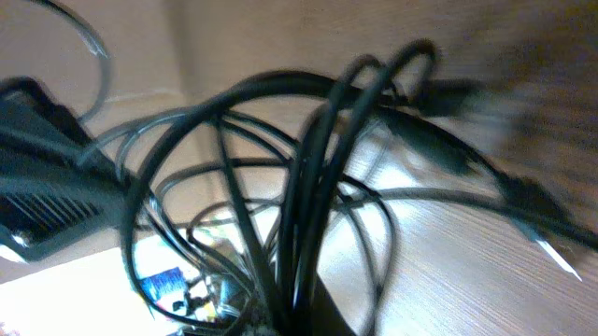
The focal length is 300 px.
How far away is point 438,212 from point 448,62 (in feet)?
0.232

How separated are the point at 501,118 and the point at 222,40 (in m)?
0.353

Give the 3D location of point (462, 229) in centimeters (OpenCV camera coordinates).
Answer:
(7.7, 2.9, 13.8)

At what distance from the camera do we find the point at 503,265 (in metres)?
0.125

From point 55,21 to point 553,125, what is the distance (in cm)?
82.6

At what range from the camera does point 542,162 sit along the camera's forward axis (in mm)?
102

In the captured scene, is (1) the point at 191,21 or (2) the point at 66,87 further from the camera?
(2) the point at 66,87

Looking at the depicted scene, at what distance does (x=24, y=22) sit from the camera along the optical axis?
597 mm

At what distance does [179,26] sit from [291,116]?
0.499m

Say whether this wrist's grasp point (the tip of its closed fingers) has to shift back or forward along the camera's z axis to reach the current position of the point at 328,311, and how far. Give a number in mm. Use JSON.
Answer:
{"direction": "back", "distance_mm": 32}

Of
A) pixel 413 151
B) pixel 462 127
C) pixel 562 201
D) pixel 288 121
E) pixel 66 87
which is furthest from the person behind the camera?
pixel 66 87

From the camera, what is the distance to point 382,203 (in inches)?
7.33

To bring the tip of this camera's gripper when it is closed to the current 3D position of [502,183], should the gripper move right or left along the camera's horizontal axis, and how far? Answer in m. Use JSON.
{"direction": "right", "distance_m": 0.078}

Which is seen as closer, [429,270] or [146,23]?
[429,270]

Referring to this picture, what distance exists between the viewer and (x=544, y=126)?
9.8cm

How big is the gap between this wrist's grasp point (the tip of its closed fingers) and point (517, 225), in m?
0.088

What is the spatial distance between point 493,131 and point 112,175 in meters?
0.152

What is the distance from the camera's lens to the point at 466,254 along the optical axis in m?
0.140

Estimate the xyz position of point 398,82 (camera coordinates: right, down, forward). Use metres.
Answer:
(0.050, -0.041, 0.148)

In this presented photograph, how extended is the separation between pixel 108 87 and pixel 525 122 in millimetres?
804

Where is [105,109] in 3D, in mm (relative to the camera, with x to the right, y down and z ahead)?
(-452, -135, 711)

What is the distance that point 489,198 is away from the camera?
0.122 meters

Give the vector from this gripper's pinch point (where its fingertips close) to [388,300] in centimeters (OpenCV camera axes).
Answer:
(6.4, 5.8, 11.5)

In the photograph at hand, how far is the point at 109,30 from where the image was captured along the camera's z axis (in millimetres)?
664

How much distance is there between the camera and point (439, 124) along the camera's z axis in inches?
5.29

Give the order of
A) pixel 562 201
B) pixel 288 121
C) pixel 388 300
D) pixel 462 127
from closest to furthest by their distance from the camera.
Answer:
pixel 562 201 → pixel 462 127 → pixel 388 300 → pixel 288 121
